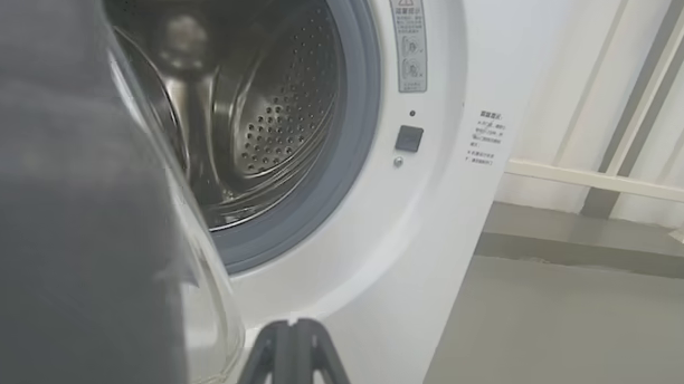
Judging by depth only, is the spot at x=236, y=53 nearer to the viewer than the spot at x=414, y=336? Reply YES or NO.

NO

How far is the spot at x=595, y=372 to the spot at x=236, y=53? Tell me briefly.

Just about 91 centimeters.

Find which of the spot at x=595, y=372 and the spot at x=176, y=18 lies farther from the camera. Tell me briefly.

The spot at x=595, y=372 lies farther out.

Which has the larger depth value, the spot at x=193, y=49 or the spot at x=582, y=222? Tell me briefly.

The spot at x=582, y=222 lies farther out.

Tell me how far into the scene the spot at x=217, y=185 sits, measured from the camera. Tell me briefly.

About 85 centimeters.

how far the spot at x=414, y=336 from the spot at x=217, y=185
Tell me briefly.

That's roughly 41 centimeters.

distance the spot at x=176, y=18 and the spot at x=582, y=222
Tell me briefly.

Around 146 centimeters, point to point.

